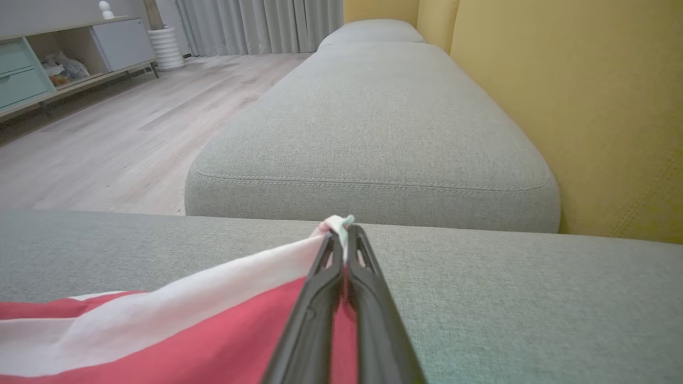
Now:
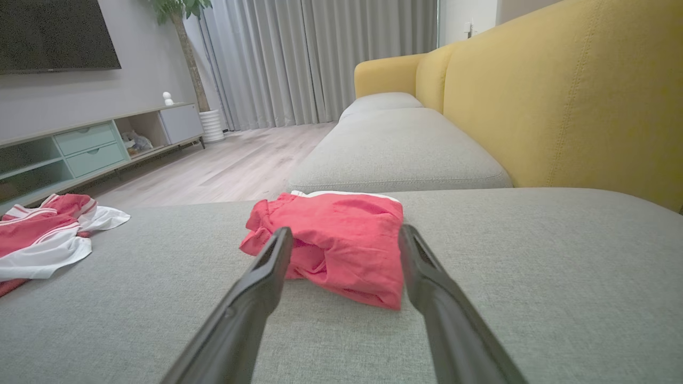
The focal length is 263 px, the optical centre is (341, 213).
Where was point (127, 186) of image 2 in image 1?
[54, 126]
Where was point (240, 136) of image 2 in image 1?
[203, 64]
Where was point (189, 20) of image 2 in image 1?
out of view
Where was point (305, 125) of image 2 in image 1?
[283, 54]
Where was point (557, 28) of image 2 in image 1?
out of view
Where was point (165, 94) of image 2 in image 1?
[102, 3]
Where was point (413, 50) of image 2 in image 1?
out of view
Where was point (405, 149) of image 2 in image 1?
[392, 116]
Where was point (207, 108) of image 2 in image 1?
[160, 24]
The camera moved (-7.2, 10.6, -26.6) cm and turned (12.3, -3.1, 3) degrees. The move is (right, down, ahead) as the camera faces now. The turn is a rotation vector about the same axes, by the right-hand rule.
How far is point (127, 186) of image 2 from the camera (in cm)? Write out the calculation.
In image 1: (54, 126)
Lens distortion: too large to triangulate
Depth by eye ≈ 195.9 cm
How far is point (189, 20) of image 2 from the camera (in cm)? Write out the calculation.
In image 1: out of view, so can't triangulate
Depth by eye ≈ 313.1 cm
